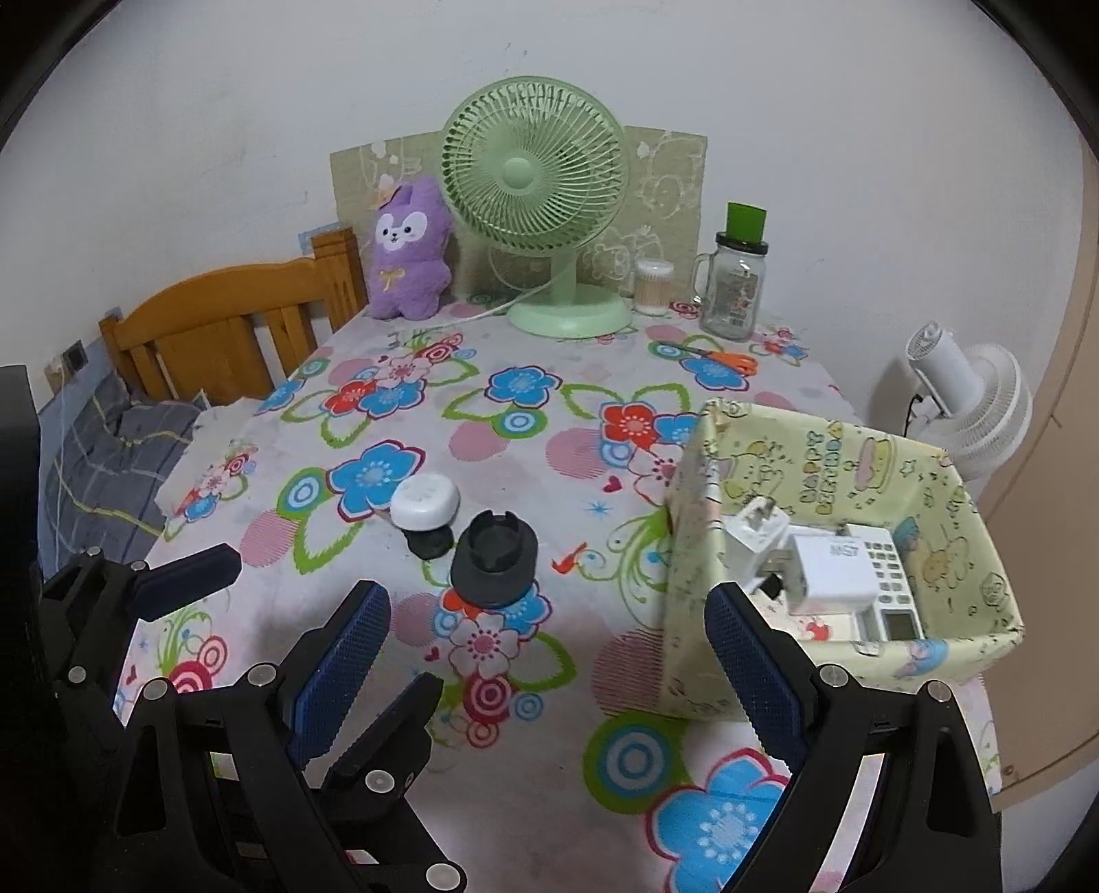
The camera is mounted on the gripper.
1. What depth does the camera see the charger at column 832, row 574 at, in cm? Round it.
The depth is 20 centimeters.
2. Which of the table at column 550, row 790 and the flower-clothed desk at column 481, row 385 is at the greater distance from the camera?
The flower-clothed desk is further away.
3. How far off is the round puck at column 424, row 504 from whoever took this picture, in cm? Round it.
It's about 27 centimeters away.
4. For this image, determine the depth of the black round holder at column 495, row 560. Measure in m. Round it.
That's 0.26 meters.
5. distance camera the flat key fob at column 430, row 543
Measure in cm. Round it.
Looks like 28 centimeters.
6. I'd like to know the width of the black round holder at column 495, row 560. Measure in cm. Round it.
It measures about 5 centimeters.
